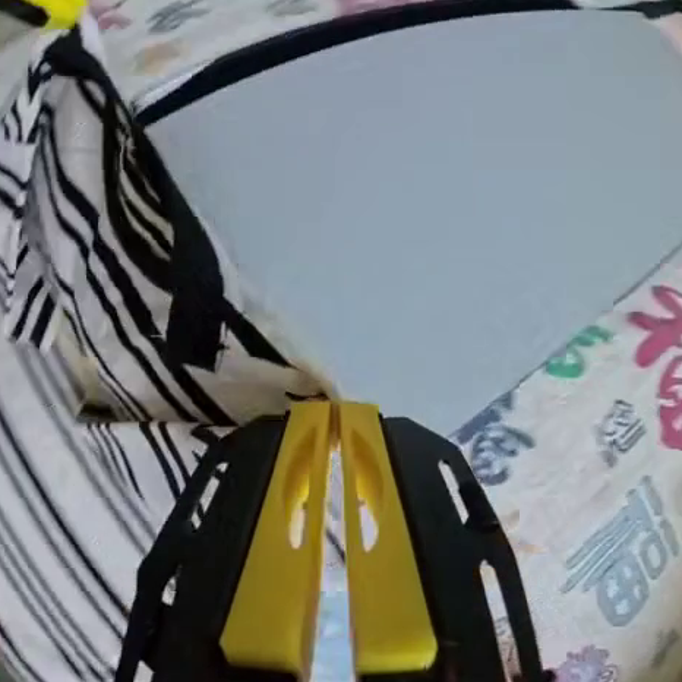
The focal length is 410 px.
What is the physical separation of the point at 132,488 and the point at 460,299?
0.434 meters

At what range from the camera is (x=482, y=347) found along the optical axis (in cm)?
47.9

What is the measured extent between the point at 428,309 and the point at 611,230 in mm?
348

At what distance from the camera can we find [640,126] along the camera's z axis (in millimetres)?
642

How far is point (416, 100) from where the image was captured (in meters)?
0.564

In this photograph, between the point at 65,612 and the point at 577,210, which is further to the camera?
the point at 577,210

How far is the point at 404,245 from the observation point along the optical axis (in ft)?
1.629

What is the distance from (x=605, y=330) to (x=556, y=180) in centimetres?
23.1

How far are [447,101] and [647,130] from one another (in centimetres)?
44.6

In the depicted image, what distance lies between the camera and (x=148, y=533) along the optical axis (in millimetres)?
389

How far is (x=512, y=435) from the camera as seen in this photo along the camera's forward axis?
0.465 meters

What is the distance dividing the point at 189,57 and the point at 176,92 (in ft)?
0.287

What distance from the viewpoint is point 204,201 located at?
0.486 meters

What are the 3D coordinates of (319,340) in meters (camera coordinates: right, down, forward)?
(-0.023, -0.002, 0.457)

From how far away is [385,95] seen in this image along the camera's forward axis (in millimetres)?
559

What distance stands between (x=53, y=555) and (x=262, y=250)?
43.6 cm

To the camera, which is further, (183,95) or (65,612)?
(183,95)

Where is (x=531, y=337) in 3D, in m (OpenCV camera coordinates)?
(0.239, -0.011, 0.492)

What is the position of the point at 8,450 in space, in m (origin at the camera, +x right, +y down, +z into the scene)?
(-0.403, 0.113, 0.391)

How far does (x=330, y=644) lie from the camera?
0.385 m
